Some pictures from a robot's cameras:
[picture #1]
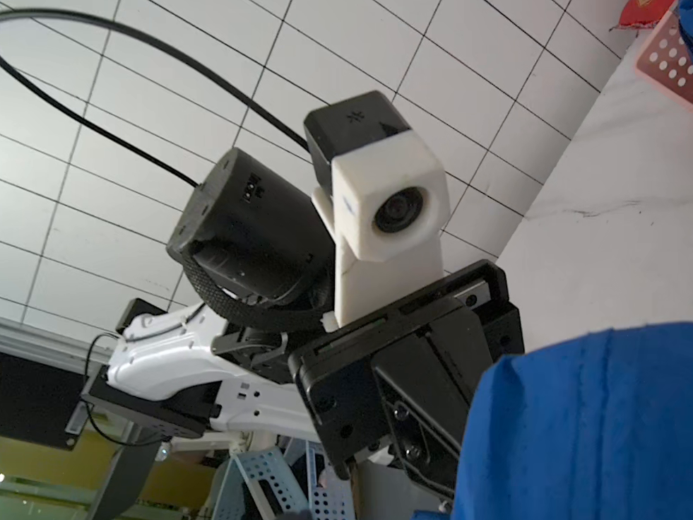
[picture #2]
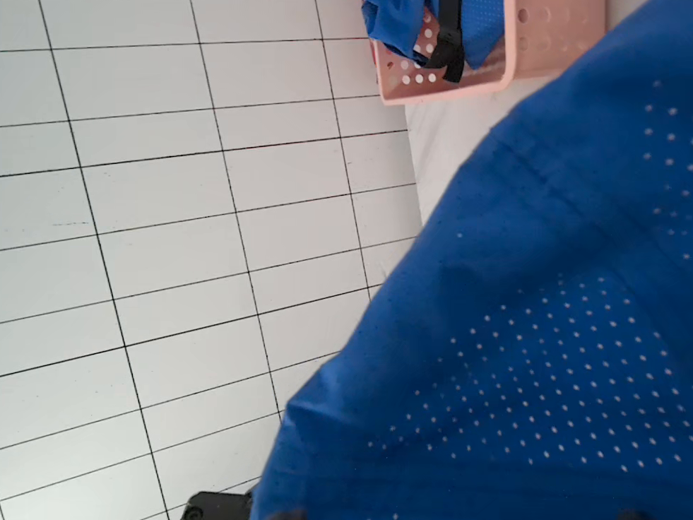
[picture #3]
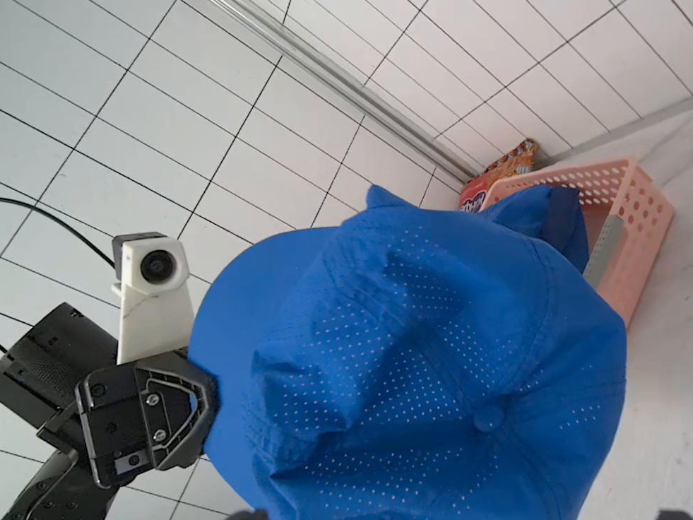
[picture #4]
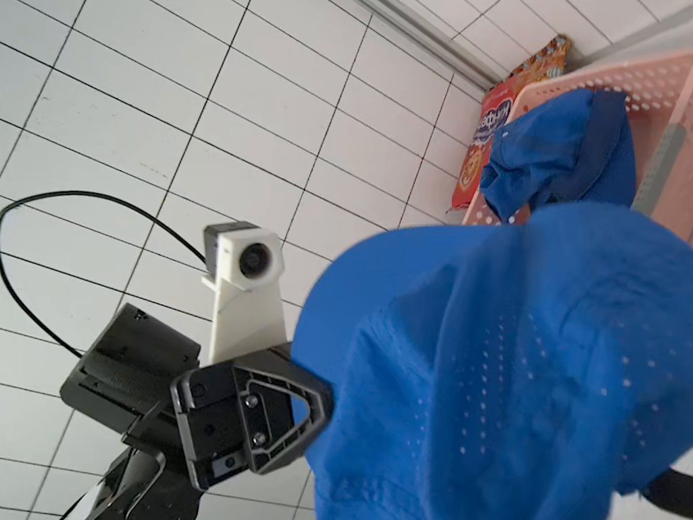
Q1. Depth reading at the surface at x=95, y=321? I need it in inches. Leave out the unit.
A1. 28.8

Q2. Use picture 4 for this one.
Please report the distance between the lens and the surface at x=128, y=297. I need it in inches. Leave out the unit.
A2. 29.2

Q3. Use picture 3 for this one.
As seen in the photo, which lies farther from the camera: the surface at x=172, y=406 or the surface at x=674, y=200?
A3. surface at x=674, y=200

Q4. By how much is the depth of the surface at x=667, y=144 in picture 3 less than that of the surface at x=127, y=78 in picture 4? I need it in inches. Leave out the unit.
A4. 9.7

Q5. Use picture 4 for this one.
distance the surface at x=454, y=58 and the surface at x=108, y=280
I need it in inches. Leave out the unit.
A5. 24.6

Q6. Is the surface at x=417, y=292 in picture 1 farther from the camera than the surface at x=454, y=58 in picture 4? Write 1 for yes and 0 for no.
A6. 0

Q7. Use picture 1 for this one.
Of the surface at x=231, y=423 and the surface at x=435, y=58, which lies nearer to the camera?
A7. surface at x=231, y=423

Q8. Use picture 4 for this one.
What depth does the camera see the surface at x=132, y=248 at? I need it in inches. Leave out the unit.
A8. 29.1

